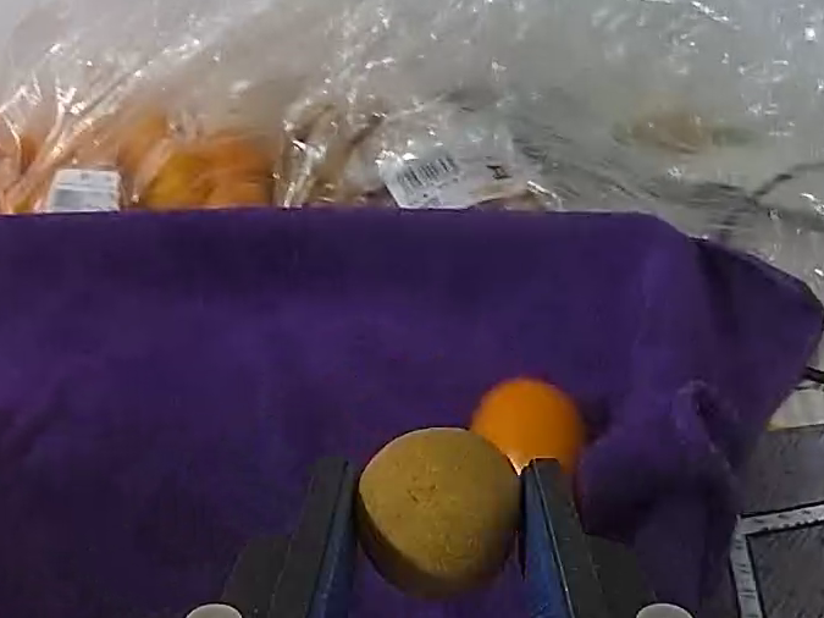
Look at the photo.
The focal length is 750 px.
The camera is separated from the dull yellow fruit located at <440, 491> by 10.5 cm.
The range from the camera to the towel is 25.8 cm.
The width across the dull yellow fruit located at <440, 491> works out to 2.3 cm.
